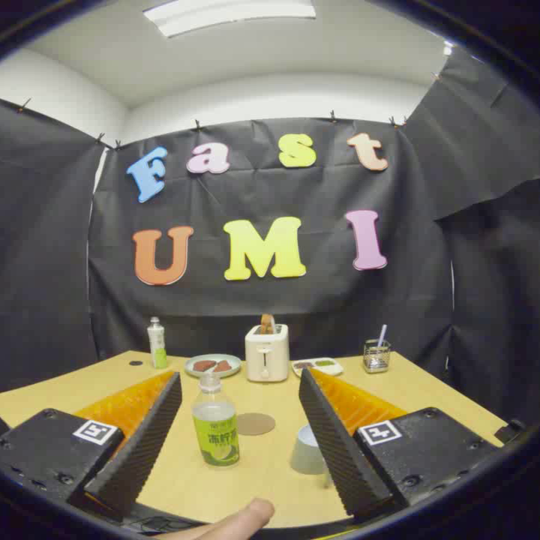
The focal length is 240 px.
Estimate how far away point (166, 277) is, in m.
1.033
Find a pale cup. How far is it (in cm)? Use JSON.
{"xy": [307, 451], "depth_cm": 23.0}
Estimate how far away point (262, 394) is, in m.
0.573
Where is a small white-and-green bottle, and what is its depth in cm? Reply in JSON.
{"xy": [157, 343], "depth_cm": 75.9}
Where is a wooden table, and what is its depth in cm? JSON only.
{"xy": [418, 390], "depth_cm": 43.5}
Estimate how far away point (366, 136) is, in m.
0.985
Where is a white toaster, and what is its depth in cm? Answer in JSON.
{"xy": [266, 351], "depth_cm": 65.2}
